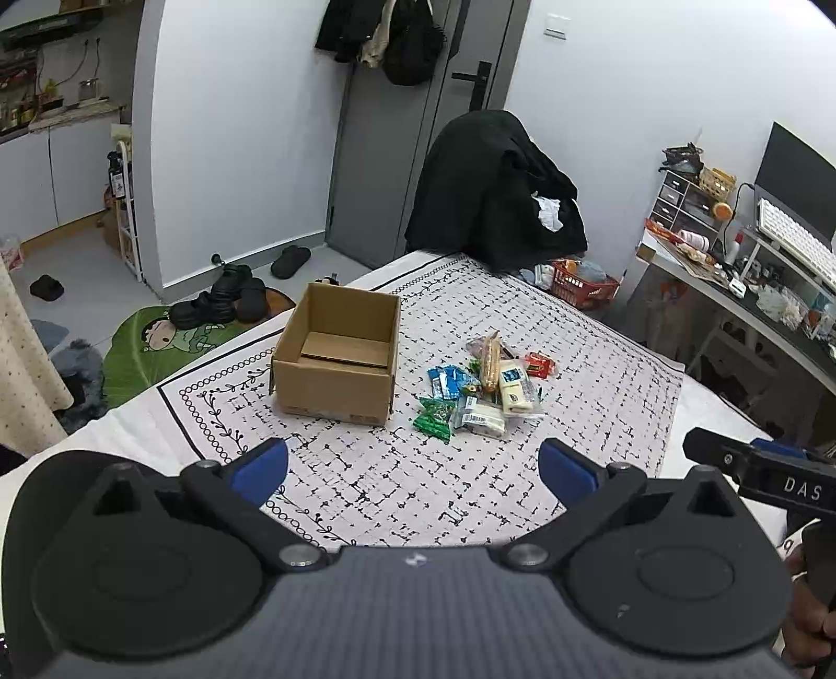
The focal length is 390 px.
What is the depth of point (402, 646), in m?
0.040
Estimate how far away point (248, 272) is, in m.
1.519
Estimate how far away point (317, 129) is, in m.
1.510
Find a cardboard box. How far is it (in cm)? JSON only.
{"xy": [335, 356], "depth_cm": 60.8}
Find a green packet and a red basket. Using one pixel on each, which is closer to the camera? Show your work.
Green packet: pixel (433, 420), depth ~ 52.2 cm
Red basket: pixel (584, 295), depth ~ 88.6 cm
Comparison: 52.2 < 88.6
Closer: green packet
